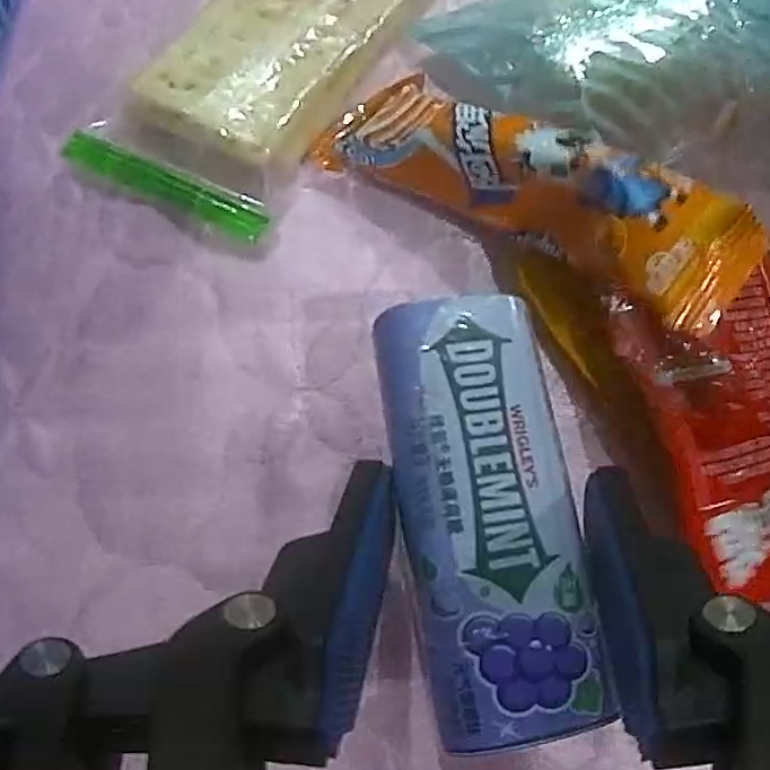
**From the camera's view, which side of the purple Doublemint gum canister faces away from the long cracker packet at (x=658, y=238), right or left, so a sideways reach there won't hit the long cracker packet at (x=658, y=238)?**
Left

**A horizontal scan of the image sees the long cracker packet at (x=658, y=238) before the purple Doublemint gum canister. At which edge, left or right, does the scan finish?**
Left

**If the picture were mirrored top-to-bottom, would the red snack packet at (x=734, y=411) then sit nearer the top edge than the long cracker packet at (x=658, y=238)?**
Yes

